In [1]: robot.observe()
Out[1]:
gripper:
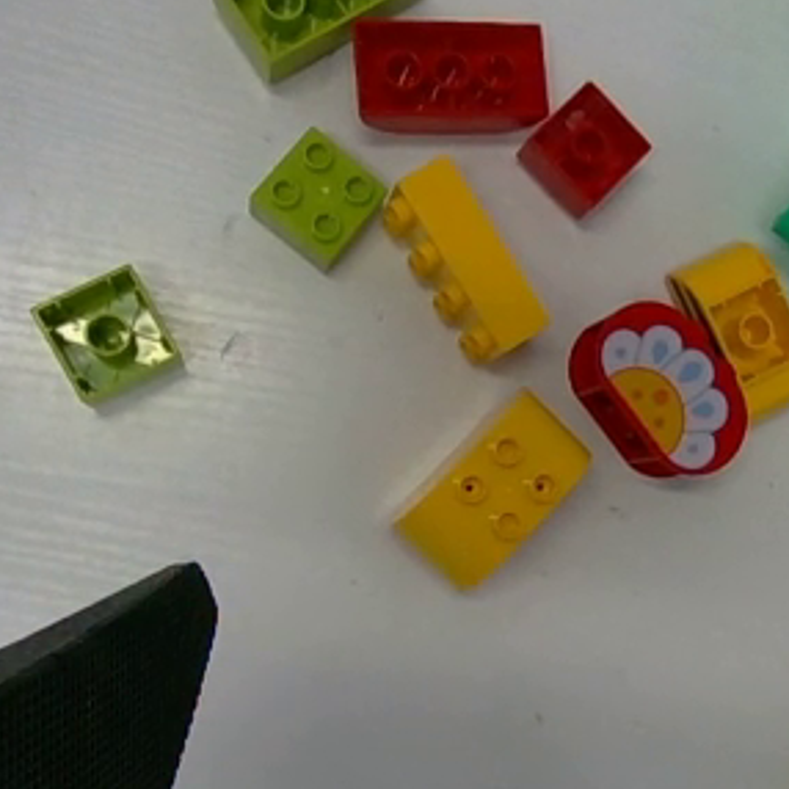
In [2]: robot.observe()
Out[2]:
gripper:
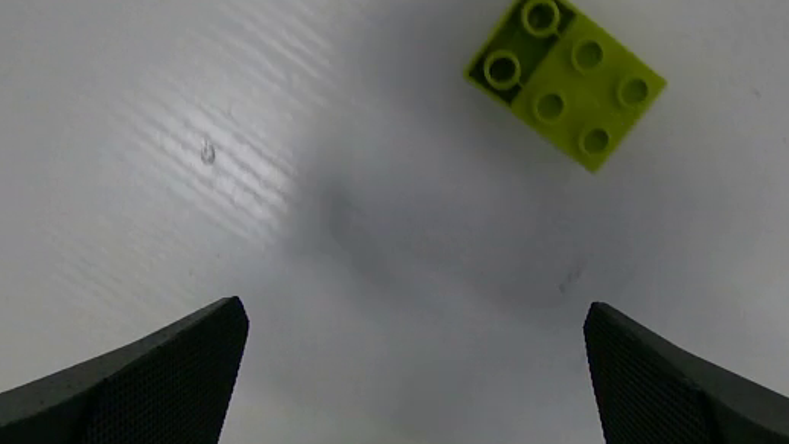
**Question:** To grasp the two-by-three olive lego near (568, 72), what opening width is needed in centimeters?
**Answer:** My estimate is 2.9 centimetres.

